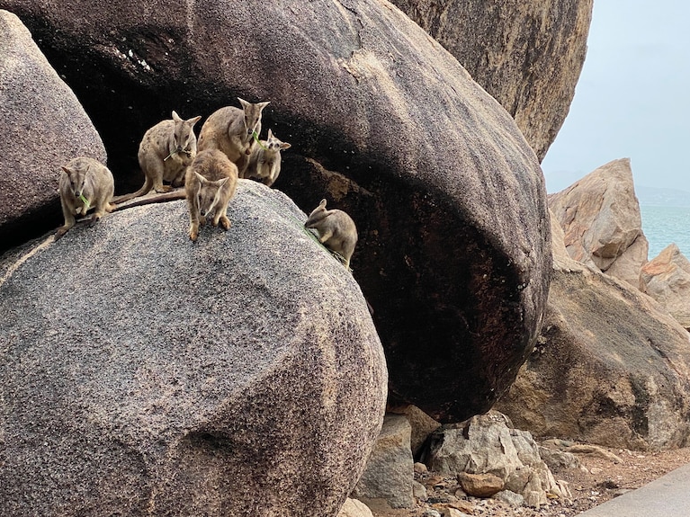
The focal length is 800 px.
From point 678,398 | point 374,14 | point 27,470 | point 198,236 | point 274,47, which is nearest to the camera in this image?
point 27,470

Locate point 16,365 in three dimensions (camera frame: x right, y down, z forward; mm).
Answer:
(-1773, 578, 4308)

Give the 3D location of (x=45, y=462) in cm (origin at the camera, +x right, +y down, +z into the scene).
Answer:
(-150, 102, 400)

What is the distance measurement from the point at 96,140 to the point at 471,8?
23.8 feet

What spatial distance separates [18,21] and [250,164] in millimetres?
1903

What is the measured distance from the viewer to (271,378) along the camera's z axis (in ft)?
13.8

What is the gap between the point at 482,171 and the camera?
23.9 feet

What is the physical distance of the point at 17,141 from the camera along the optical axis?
4.98 meters

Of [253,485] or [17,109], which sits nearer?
[253,485]

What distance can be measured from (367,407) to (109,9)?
344 centimetres

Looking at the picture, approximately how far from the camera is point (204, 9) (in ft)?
20.0

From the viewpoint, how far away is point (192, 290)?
14.8 feet

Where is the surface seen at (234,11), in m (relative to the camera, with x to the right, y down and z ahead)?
(-0.85, -1.91, 6.19)

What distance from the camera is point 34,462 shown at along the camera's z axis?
13.2 feet

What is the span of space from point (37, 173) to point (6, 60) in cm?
75

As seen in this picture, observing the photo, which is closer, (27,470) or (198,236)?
(27,470)

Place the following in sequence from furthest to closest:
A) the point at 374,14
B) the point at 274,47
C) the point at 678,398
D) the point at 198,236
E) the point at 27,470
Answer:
the point at 678,398
the point at 374,14
the point at 274,47
the point at 198,236
the point at 27,470

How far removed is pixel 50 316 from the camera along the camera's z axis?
14.8ft

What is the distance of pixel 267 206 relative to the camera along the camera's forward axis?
16.9ft

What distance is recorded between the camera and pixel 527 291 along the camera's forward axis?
7.68 meters

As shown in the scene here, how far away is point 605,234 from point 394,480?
1508 cm

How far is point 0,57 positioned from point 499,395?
19.5 ft

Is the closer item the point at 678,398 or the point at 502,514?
the point at 502,514
